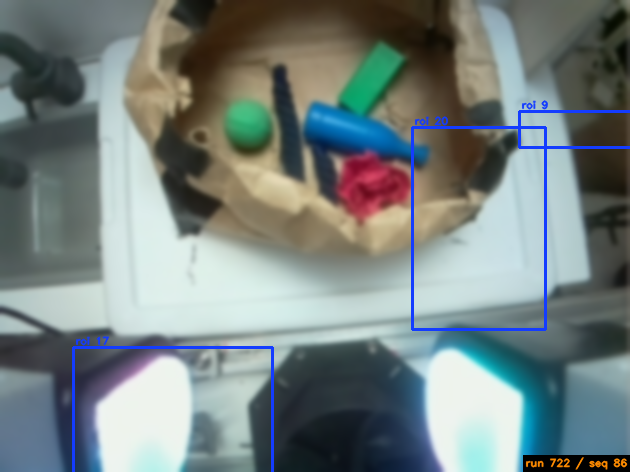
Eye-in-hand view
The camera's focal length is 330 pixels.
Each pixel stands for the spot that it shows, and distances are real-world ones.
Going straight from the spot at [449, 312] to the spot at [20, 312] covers 42.0 cm.
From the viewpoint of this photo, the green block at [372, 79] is 28.1 cm away.
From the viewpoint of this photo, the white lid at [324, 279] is 28.8 cm away.
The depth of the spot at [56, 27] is 28.7 cm.
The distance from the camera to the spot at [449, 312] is 28.4 cm.
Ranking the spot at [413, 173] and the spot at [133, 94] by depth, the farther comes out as the spot at [413, 173].
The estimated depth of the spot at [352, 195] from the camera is 27.2 cm.
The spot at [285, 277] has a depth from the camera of 28.9 cm.
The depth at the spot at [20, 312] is 30.9 cm.
